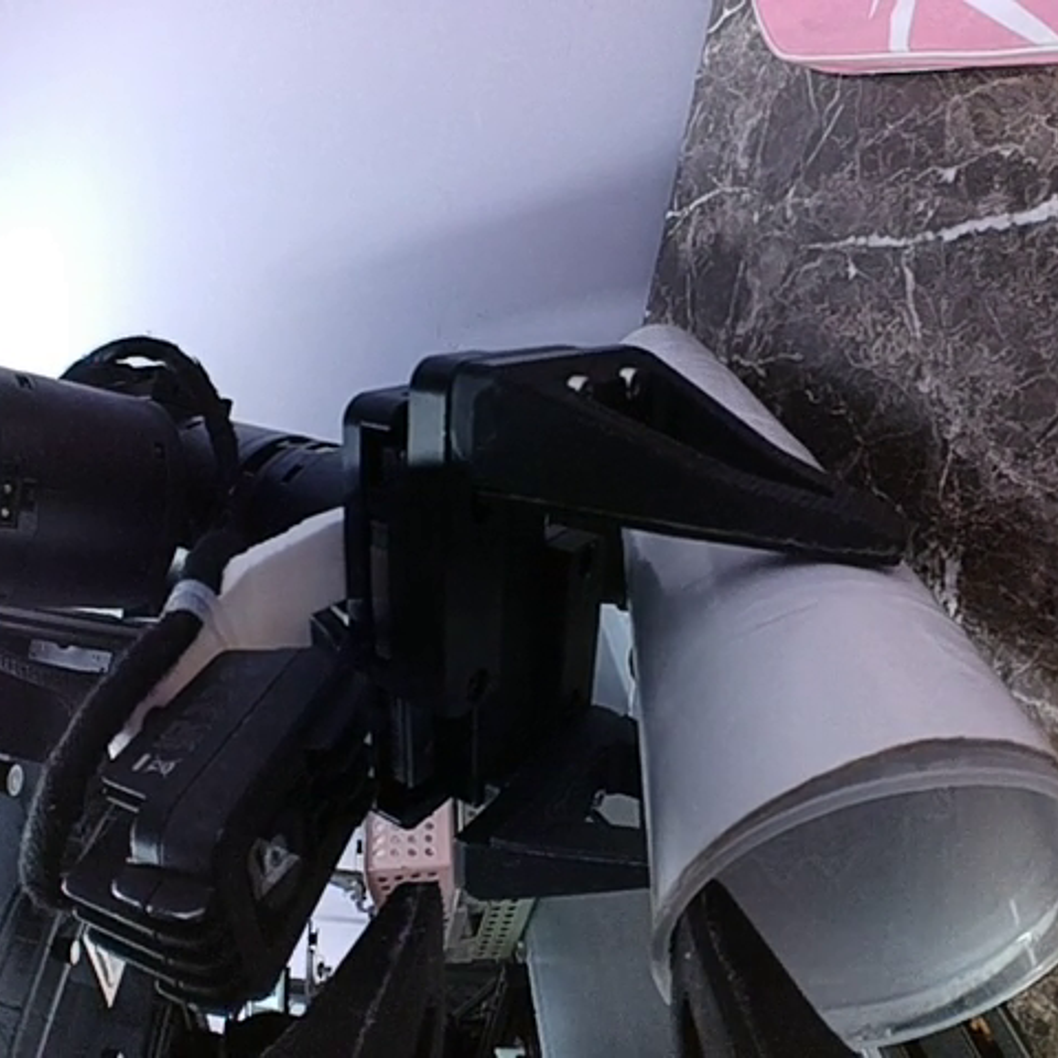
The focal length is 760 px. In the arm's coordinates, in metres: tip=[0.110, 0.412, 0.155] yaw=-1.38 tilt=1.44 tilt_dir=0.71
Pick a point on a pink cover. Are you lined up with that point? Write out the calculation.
Pink cover: pixel (832, 34)
Spot straight below the gripper: (889, 897)
Offset right in the picture ≈ 0.029 m (measured in the arm's xy plane; from this camera angle, the point appears left of the landing spot)
Offset up in the picture ≈ 0.356 m
Picture right, in the arm's axes = (cos(yaw), sin(yaw)) = (cos(-1.38), sin(-1.38)) = (0.190, -0.982)
Picture up, in the arm's axes = (-sin(yaw), cos(yaw)) = (0.982, 0.190)
Move = offset right * picture right + offset up * picture up = 0.029 * (0.190, -0.982) + 0.356 * (0.982, 0.190) = (0.355, 0.039) m
New position = tip + move = (0.110, 0.412) + (0.355, 0.039) = (0.465, 0.451) m
Length of the move = sqrt(0.355^2 + 0.039^2) = 0.357 m
Lined up (within 0.02 m)? 0.357 >= 0.02, so no
